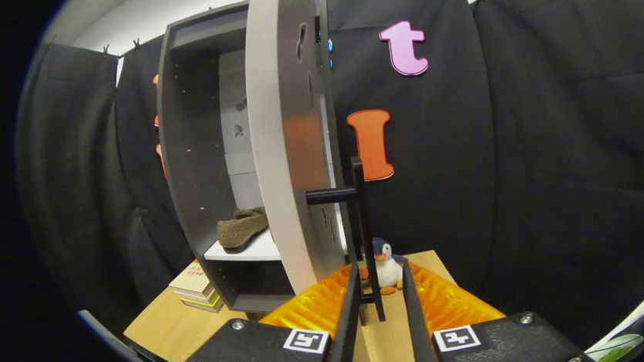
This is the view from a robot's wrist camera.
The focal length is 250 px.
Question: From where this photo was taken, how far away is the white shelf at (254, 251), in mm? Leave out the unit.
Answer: 548

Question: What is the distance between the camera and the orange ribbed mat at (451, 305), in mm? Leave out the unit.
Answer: 89

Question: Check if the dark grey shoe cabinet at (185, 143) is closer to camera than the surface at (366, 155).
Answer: yes

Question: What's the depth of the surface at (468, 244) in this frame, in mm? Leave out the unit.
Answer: 1033

